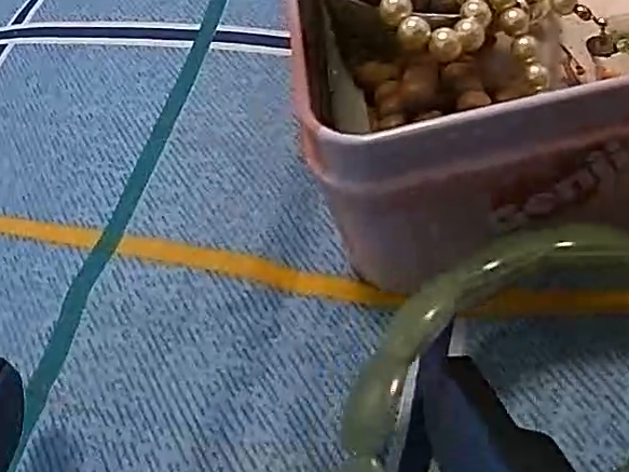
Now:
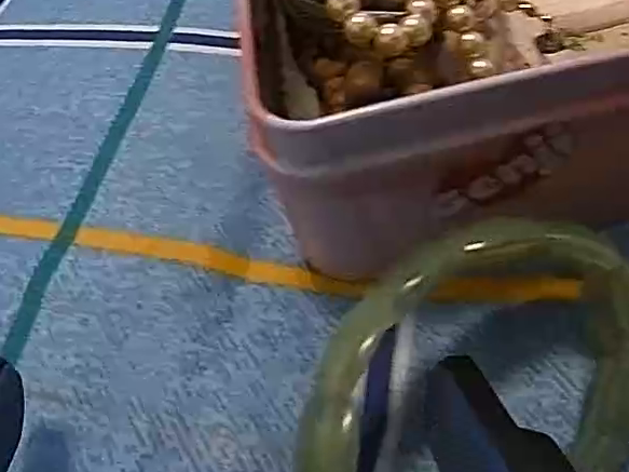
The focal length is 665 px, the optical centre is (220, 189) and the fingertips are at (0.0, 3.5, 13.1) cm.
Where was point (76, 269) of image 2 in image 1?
[117, 279]
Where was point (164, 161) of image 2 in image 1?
[208, 166]
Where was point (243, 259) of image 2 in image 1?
[290, 270]
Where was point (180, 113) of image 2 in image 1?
[223, 116]
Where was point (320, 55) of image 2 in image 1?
[370, 58]
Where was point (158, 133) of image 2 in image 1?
[201, 136]
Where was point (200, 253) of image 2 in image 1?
[245, 264]
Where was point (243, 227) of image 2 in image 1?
[290, 236]
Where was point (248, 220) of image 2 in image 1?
[296, 229]
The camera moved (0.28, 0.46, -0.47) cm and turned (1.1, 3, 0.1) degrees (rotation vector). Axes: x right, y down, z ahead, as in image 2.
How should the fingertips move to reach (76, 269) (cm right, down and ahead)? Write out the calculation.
Same point in image 1: (117, 279)
Lens distortion: small
With the camera's turn undone = (117, 279) rotated by (-1.1, -3, -0.1) degrees = (81, 293)
Disparity in y = 293 - 269 = 24 px
Pixels from centre = 293 - 189 = 104 px
Depth = (focal length * move down - pixels from centre * move ahead) / disparity = (665 * 0.46 - 104 * (-0.47)) / 24 = (305.9 - (-48.88)) / 24 = 354.78 / 24 = 14.8 cm
Right of the camera = (x - centre x) * depth / focal length = (76 - 220) * 14.8 / 665 = -3.2 cm
Down from the camera = (y - centre y) * depth / focal length = (269 - 189) * 14.8 / 665 = 1.8 cm
From the fingertips = (right, down, depth) - fingertips = (-3.2, 1.8, 14.8) - (0.0, 3.5, 13.1) = (-3.2, -1.7, 1.7) cm
Between the fingers? no
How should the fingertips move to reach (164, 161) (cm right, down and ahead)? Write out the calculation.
Same point in image 1: (208, 166)
Lens distortion: small
With the camera's turn undone = (208, 166) rotated by (-1.1, -3, -0.1) degrees = (173, 179)
Disparity in y = 179 - 161 = 18 px
Pixels from centre = 179 - 189 = -10 px
Depth = (focal length * move down - pixels from centre * move ahead) / disparity = (665 * 0.46 - (-10) * (-0.47)) / 18 = (305.9 - 4.7) / 18 = 301.2 / 18 = 16.7 cm
Right of the camera = (x - centre x) * depth / focal length = (164 - 220) * 16.7 / 665 = -1.4 cm
Down from the camera = (y - centre y) * depth / focal length = (161 - 189) * 16.7 / 665 = -0.7 cm
From the fingertips = (right, down, depth) - fingertips = (-1.4, -0.7, 16.7) - (0.0, 3.5, 13.1) = (-1.4, -4.2, 3.6) cm
Between the fingers? no
